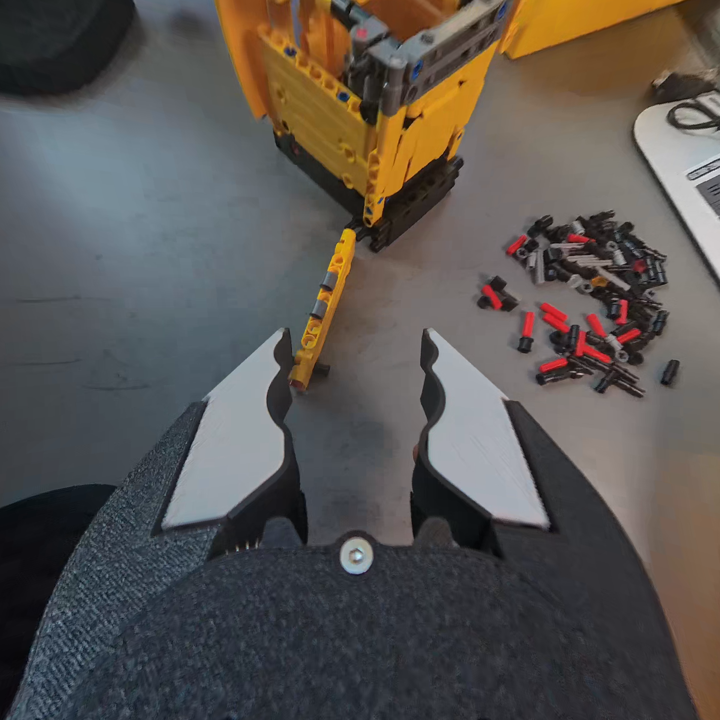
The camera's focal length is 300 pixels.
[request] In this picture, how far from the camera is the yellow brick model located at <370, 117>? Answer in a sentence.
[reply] Along the camera's viewing axis, the yellow brick model located at <370, 117> is 12.1cm out.
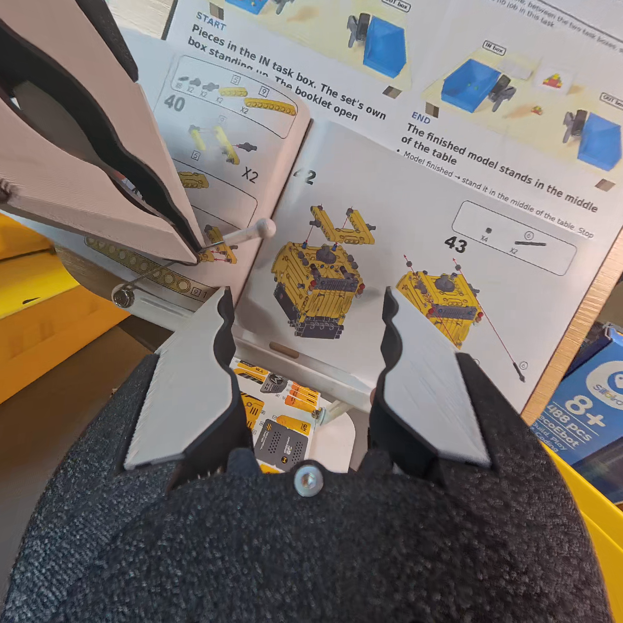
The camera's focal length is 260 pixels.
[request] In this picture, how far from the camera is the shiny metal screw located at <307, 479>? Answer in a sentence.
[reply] Along the camera's viewing axis, the shiny metal screw located at <307, 479> is 5.4cm out.
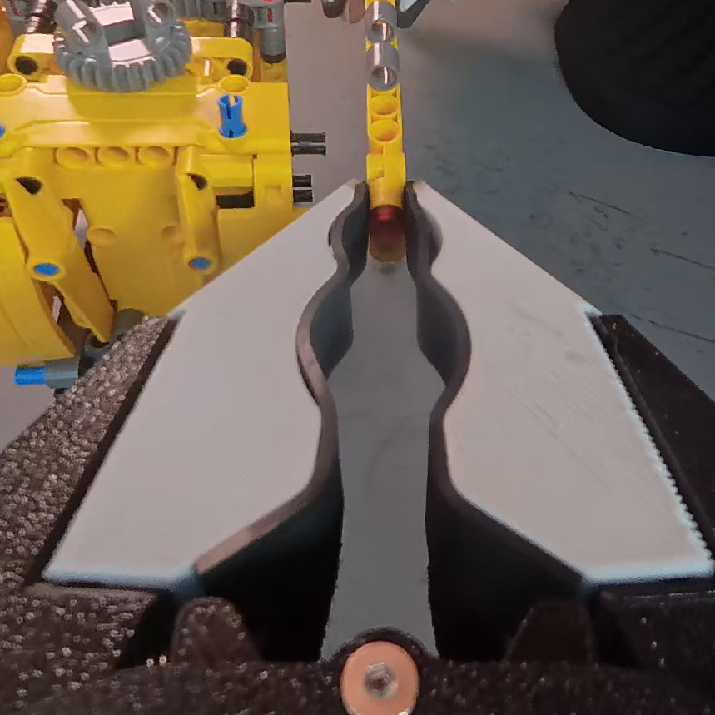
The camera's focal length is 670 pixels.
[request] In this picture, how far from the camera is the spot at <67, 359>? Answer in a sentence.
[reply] Along the camera's viewing axis, the spot at <67, 359> is 17.3cm out.
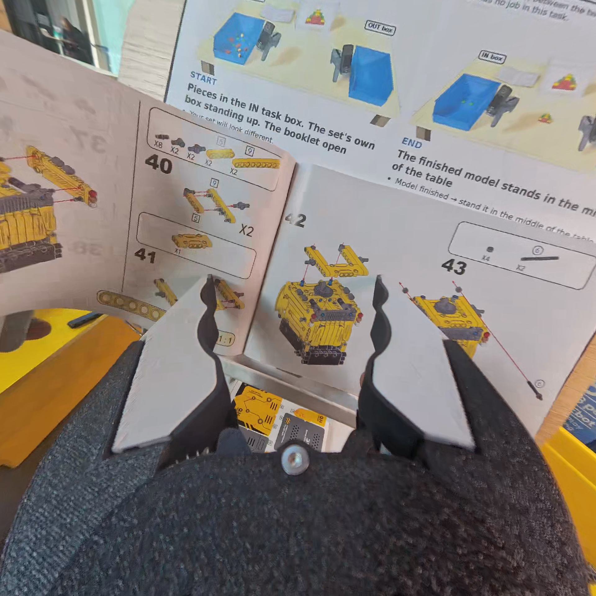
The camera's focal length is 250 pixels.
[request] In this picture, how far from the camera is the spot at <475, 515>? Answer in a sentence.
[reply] Along the camera's viewing axis, the spot at <475, 515> is 4.4cm out.
